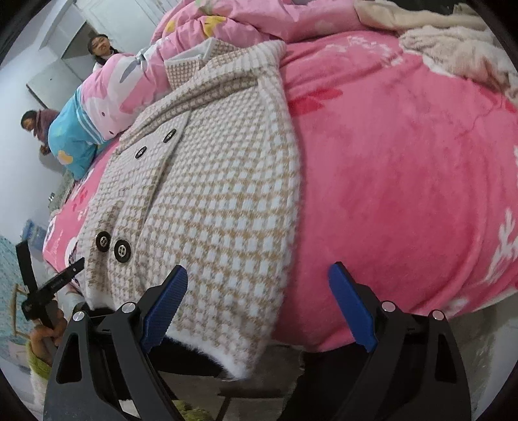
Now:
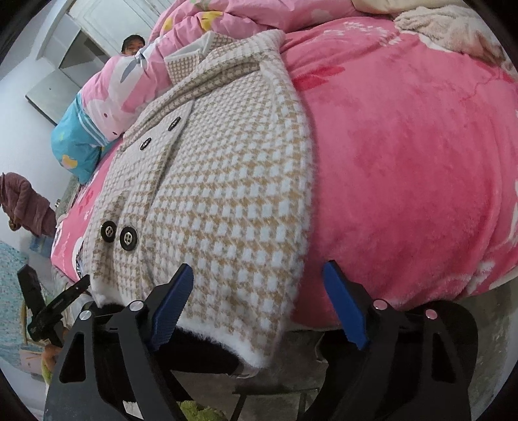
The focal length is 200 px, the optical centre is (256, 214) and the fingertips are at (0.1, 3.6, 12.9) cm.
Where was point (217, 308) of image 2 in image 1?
[204, 325]
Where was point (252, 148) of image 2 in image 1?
[243, 178]
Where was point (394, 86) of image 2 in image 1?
[390, 117]
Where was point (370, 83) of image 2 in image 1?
[365, 112]
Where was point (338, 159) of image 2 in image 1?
[323, 200]
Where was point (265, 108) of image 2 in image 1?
[259, 132]
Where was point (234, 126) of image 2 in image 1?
[228, 149]
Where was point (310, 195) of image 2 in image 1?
[293, 233]
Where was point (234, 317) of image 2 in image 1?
[219, 333]
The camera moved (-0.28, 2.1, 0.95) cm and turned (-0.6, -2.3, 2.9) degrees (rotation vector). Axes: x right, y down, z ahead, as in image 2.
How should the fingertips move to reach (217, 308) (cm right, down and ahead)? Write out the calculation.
Match in image 1: (204, 325)
Lens distortion: too large to triangulate
Estimated depth ≈ 13.4 cm
Right of the camera ≈ -2.9 cm
Down from the camera ≈ 7.0 cm
Offset = (right, down, depth) - fingertips = (-2.9, 7.0, 13.4) - (0.1, 3.6, 12.9) = (-3.0, 3.4, 0.5) cm
Between the fingers? no
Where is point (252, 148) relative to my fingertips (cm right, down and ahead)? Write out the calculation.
Match in image 1: (243, 178)
Lens distortion: too large to triangulate
Estimated depth ≈ 15.0 cm
Right of the camera = (x - centre x) * depth / focal length = (252 - 256) * 15.0 / 200 = -0.3 cm
Down from the camera = (y - centre y) * depth / focal length = (148 - 214) * 15.0 / 200 = -5.0 cm
Offset = (right, down, depth) - fingertips = (-0.3, -5.0, 15.0) - (0.1, 3.6, 12.9) = (-0.4, -8.6, 2.1) cm
Between the fingers? no
